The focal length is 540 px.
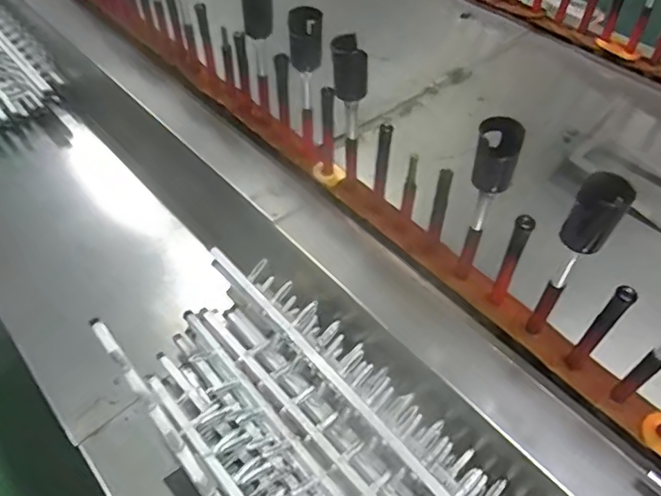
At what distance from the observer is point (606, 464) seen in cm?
59.8

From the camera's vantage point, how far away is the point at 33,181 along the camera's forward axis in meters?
1.141

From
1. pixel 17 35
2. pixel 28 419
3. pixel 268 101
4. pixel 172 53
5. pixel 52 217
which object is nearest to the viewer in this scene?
pixel 268 101

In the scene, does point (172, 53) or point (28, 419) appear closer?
point (172, 53)

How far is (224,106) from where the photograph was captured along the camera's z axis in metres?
0.941

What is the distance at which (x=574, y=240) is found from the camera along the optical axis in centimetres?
49.4

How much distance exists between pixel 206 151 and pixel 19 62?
22.14 inches

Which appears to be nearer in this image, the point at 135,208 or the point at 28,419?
the point at 135,208

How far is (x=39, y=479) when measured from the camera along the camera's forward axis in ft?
4.924

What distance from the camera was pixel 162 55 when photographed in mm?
1054

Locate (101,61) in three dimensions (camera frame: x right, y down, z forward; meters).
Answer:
(-0.503, -0.410, 1.193)

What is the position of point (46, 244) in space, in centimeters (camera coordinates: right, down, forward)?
(-59.3, -0.8, 113.3)

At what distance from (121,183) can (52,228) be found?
17.6 centimetres

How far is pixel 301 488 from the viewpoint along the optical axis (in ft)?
2.049

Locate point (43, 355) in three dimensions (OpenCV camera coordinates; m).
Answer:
(-0.567, 0.213, 1.072)

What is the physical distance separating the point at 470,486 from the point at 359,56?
1.582 ft

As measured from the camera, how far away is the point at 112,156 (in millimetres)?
1223

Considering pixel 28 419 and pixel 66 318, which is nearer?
pixel 66 318

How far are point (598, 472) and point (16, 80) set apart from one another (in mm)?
1315

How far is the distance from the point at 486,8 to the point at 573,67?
25.5 centimetres

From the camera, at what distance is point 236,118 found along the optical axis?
3.029 ft

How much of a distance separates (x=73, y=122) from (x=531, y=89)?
3.189ft

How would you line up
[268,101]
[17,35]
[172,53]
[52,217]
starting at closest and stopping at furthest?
[268,101] < [172,53] < [52,217] < [17,35]
